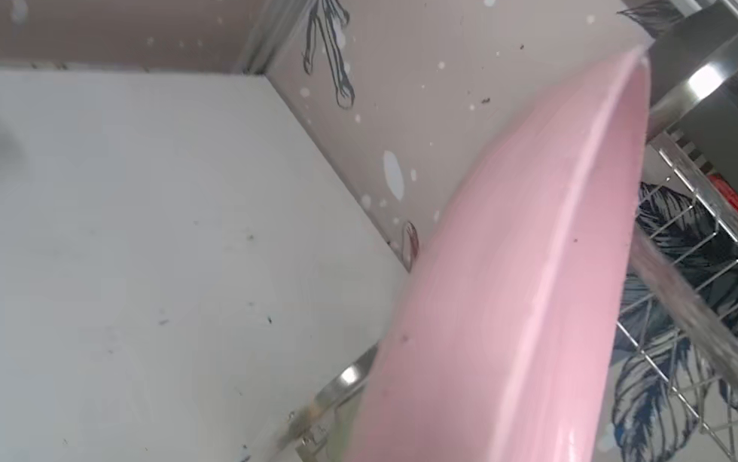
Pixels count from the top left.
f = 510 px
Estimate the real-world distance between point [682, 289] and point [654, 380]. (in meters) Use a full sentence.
Point [682, 289] and point [654, 380] are 0.481 m apart.

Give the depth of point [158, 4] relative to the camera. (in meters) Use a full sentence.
Relative to the camera, point [158, 4] sits at a depth of 0.638 m.

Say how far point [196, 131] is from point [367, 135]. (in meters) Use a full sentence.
The vector from point [196, 131] to point [367, 135] has a length of 0.254 m.

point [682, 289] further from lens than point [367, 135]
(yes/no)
no

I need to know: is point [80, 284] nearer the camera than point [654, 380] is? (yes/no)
yes

